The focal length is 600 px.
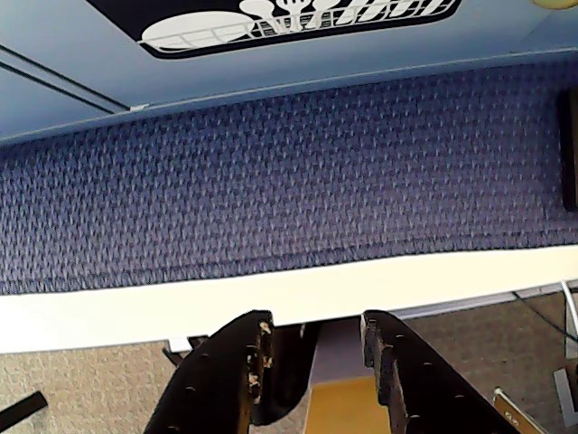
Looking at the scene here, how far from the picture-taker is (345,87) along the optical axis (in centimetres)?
40.4

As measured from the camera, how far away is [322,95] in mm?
402

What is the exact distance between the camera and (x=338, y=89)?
40.2cm

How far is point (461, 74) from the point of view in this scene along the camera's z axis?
0.397 m

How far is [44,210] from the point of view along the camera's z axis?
0.418 metres

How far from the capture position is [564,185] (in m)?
0.404
